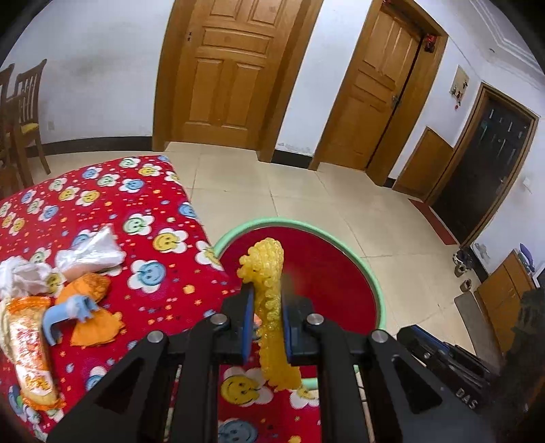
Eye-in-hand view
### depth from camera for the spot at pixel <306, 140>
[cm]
roughly 160.7 centimeters

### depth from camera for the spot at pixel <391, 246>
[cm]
roughly 130.6 centimeters

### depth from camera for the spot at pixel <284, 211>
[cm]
roughly 125.9 centimeters

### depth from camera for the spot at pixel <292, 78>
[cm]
roughly 121.6 centimeters

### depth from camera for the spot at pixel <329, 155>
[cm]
roughly 200.2 centimeters

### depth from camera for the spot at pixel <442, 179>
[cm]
roughly 200.6 centimeters

